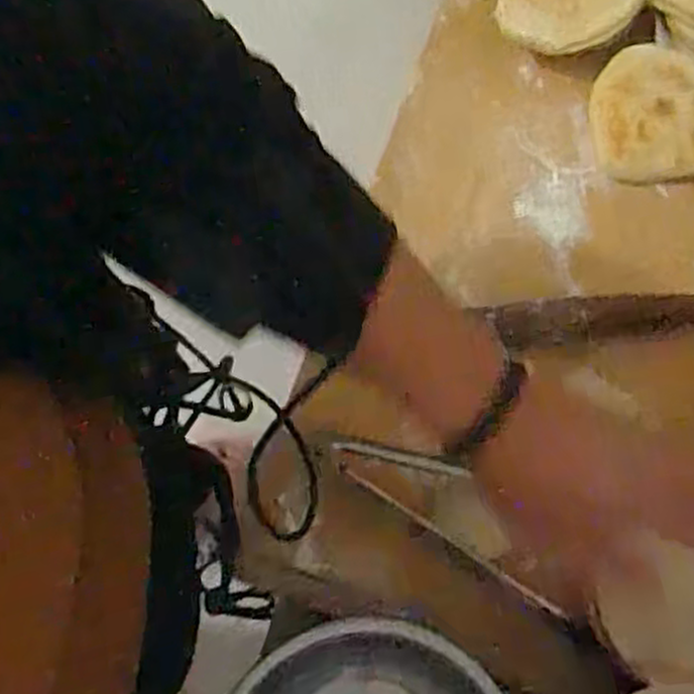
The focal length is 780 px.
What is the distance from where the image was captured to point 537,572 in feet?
1.762

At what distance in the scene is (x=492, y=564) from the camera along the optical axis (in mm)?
544

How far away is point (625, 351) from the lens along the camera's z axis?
1.878ft

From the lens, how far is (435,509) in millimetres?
550

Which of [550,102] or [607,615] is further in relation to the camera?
[550,102]

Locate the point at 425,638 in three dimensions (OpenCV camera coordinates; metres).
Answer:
(0.053, 0.177, 0.537)

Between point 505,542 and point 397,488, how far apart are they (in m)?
0.078

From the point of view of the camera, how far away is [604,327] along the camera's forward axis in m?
0.576

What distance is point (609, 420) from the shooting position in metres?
0.550

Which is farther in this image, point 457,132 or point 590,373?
point 457,132

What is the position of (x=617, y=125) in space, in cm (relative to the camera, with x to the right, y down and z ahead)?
(23.2, -18.9, 62.2)

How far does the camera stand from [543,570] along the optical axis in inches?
21.13

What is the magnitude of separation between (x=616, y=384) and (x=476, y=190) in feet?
0.640

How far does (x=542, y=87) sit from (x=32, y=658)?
0.556m

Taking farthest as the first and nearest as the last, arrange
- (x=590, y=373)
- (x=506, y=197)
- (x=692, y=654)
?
(x=506, y=197) > (x=590, y=373) > (x=692, y=654)

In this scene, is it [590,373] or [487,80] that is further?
[487,80]

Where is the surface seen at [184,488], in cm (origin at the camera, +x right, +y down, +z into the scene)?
(-10.2, 8.4, 53.4)

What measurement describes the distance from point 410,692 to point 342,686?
0.046 m

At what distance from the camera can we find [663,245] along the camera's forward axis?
62.4 cm

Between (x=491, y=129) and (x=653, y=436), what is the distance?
0.280 metres

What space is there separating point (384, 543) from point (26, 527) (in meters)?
0.273

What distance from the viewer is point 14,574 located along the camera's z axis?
33.2cm

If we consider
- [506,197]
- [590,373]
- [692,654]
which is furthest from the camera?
[506,197]
